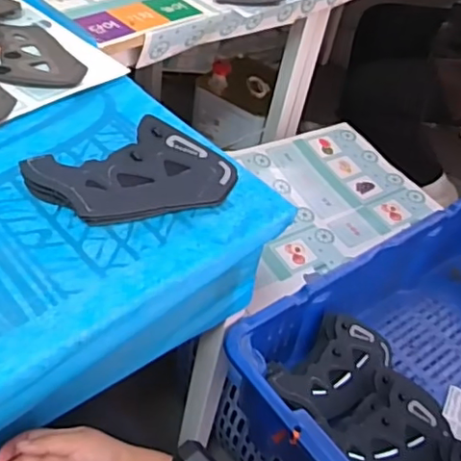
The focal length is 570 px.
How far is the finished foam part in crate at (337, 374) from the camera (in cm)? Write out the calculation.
Opposite edges: (290, 406), (373, 330)
True size ≈ 16.4 cm
Size in pixels = √((373 − 290)² + (406 − 330)²) = 113 px
Distance from the camera = focal length × true size / size in pixels = 570 × 16.4 / 113 = 82.7 cm
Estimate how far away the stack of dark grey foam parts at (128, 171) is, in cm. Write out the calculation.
Opposite edges: (28, 190), (219, 154)
True size ≈ 20.8 cm
Size in pixels = √((219 − 28)² + (190 − 154)²) = 194 px
Distance from the camera = focal length × true size / size in pixels = 570 × 20.8 / 194 = 61.1 cm
